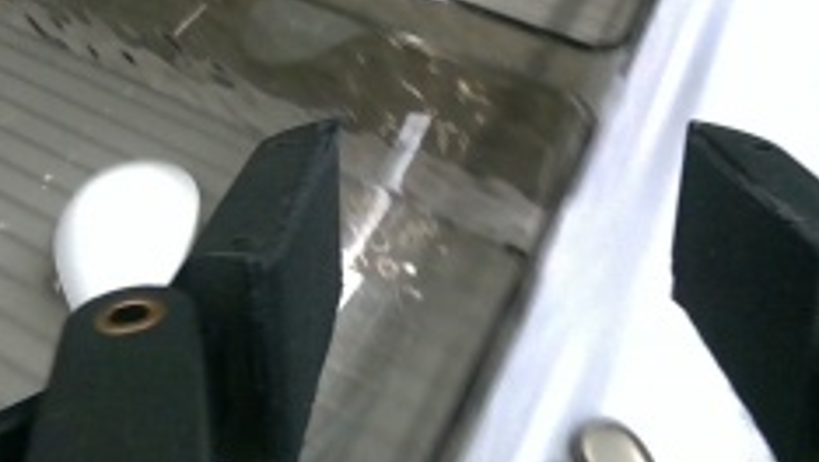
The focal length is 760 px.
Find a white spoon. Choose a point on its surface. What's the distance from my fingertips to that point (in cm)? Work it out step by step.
Where the fingertips would meet: pixel (509, 183), depth ≈ 11.4 cm
White spoon: pixel (127, 225), depth ≈ 22.8 cm
Forward = object depth - fingertip depth = 22.8 - 11.4 = 11.4 cm
Right of the fingertips ≈ -10.5 cm
Down from the fingertips ≈ 2.0 cm
Distance = √(forward² + right² + down²) = √(11.4² + (-10.5)² + 2.0²) = 15.6 cm
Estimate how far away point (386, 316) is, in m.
0.23
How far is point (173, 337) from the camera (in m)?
0.06
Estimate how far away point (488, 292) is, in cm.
23.2
